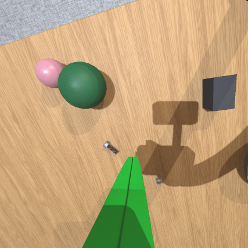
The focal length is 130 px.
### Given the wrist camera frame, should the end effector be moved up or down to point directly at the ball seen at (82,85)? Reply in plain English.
That's a move up.

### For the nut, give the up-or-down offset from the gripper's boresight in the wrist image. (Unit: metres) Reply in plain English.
Should be 0.114 meters down.

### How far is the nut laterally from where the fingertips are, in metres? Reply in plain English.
It comes to 0.048 meters right.

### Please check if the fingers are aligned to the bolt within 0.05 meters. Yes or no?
no

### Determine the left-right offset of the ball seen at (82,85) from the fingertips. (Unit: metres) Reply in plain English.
That's 0.067 meters left.

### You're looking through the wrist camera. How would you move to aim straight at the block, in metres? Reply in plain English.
0.122 meters right and 0.071 meters up, roughly.

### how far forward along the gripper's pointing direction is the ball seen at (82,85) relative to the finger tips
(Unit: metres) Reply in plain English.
The ball seen at (82,85): 0.044 meters.

